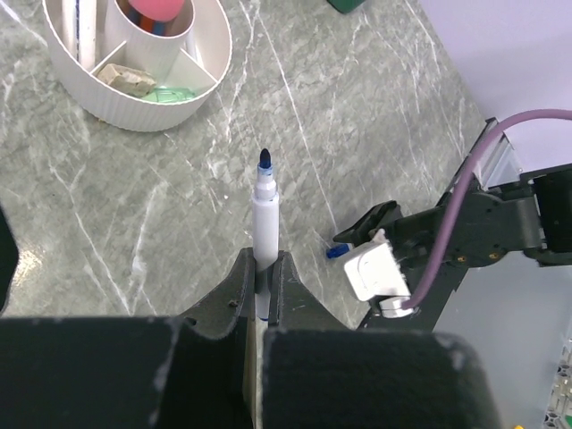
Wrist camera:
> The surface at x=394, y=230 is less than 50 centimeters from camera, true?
yes
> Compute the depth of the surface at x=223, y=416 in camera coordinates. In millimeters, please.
63
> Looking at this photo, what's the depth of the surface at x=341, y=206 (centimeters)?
50.0
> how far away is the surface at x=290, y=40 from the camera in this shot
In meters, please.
0.493
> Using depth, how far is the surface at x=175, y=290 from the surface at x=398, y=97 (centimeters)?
48.3
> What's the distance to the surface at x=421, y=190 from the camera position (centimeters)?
60.2
